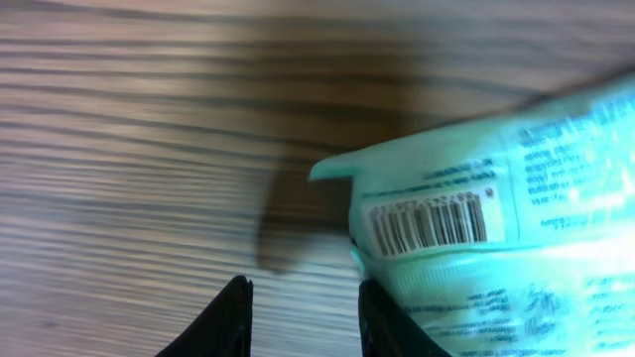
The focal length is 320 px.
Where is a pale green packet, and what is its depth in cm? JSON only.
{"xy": [483, 189], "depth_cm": 8.3}
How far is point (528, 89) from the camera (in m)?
0.079
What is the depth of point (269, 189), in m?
0.097
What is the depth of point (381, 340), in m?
0.069
